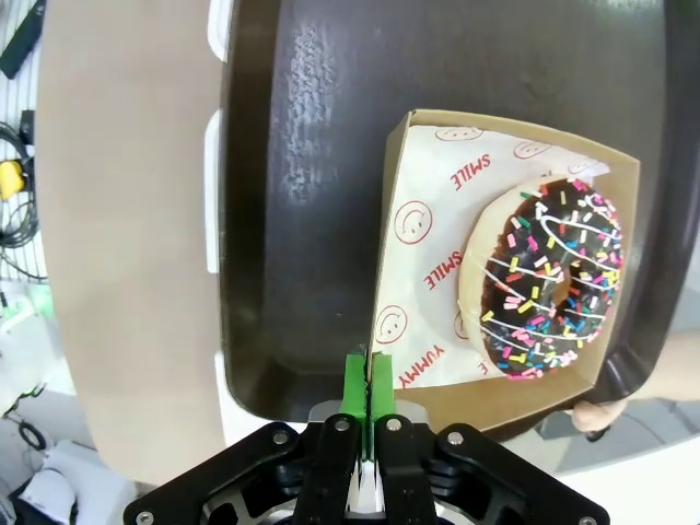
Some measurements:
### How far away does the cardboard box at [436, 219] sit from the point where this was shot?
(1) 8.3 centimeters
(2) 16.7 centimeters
2

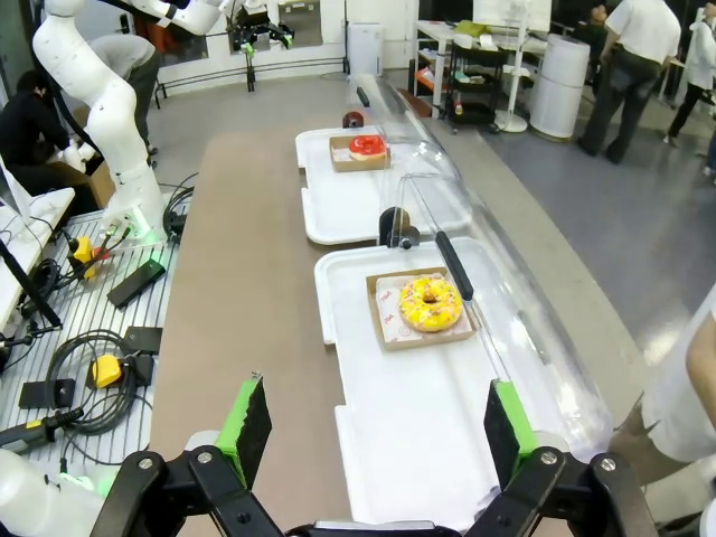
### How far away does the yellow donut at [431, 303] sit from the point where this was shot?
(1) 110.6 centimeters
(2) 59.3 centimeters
2

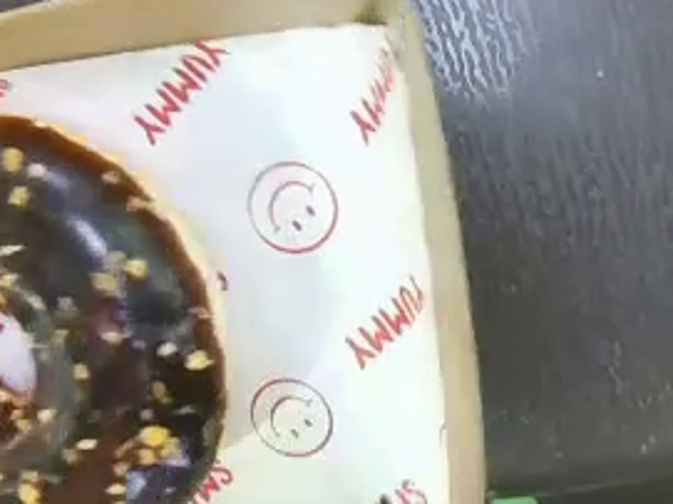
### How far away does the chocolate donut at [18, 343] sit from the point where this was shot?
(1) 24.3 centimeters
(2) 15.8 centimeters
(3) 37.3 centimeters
2

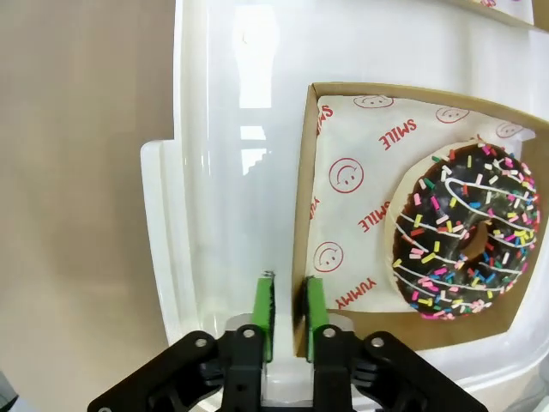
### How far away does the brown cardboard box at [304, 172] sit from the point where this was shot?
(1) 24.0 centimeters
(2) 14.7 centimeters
2

